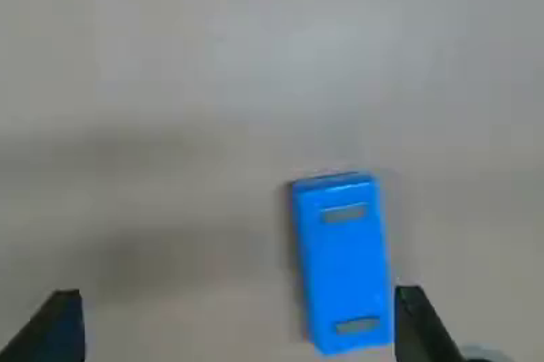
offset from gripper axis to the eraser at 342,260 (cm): right: 5.3 / down: 6.6
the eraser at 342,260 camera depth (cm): 33.9
